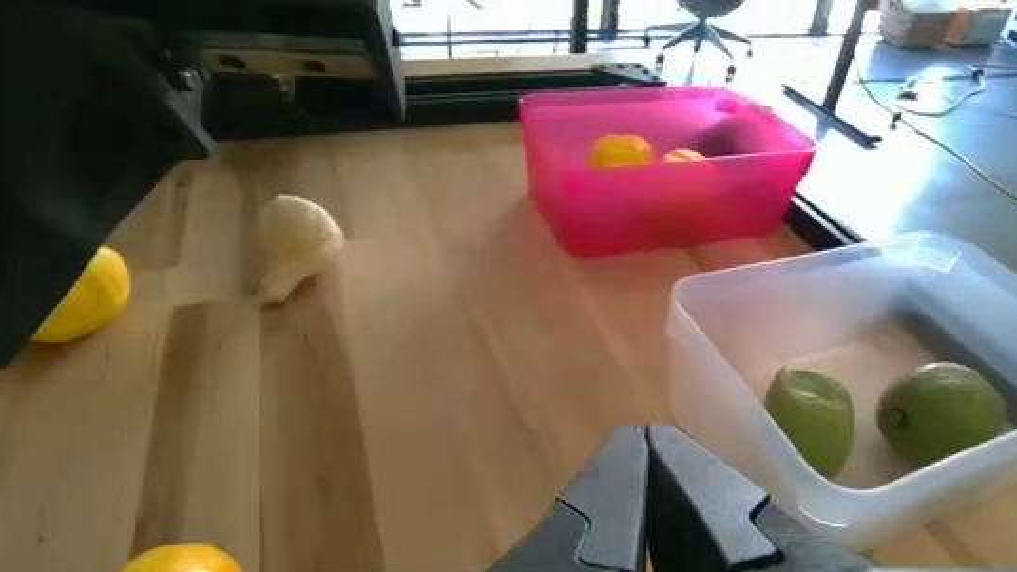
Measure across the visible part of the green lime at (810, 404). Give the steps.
True size ≈ 4.6 cm
Opposite edges: (781, 368), (848, 453)
Size in pixels = √((848 − 781)² + (453 − 368)²) = 108 px
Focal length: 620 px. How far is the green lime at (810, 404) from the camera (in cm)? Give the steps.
Depth = focal length × true size / size in pixels = 620 × 4.6 / 108 = 26.4 cm
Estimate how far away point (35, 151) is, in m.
0.137
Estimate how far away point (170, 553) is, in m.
0.190
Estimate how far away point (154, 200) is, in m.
0.417
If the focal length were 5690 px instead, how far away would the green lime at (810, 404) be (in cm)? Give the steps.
Depth = focal length × true size / size in pixels = 5690 × 4.6 / 108 = 242.4 cm
